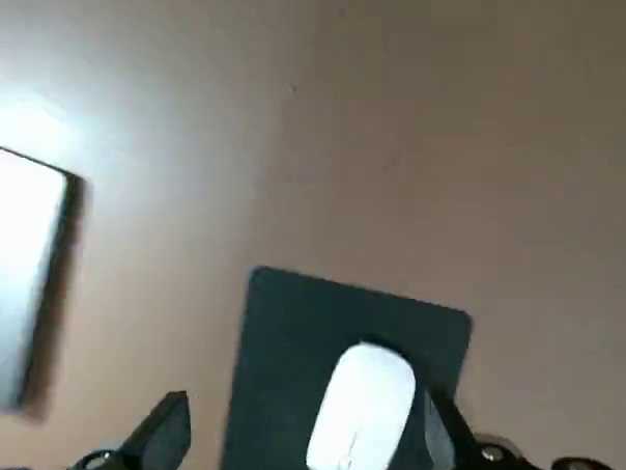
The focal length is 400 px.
**Please estimate how far the plain white rounded mouse at (361, 418) lies ahead of the gripper tips along its pointing axis.
a: 37.5 cm
b: 19.5 cm
c: 10.1 cm**
c

**Where does the plain white rounded mouse at (361, 418) sit laterally compared with the fingertips?
a: left 2.7 cm
b: right 2.7 cm**
b

**In the end effector frame, what up/down move lines me up with the plain white rounded mouse at (361, 418)?
a: up 6.8 cm
b: down 6.8 cm**
b

